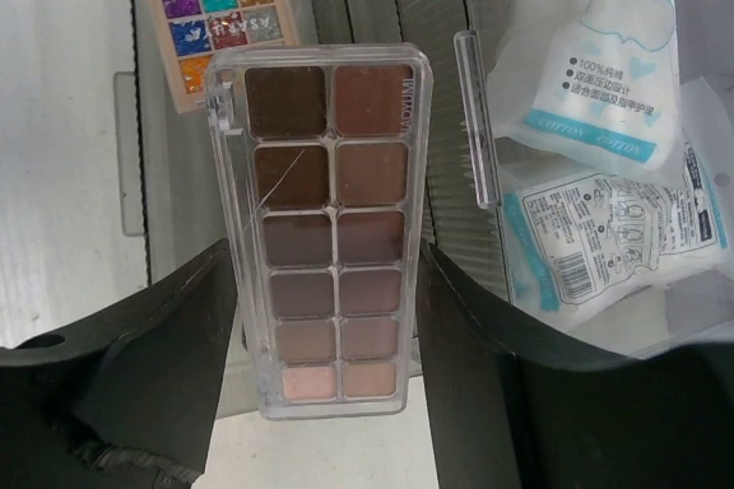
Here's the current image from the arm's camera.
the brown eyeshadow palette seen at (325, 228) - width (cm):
5.0
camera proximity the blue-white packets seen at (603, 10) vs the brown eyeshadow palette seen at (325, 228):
brown eyeshadow palette
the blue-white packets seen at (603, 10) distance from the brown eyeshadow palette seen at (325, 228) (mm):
165
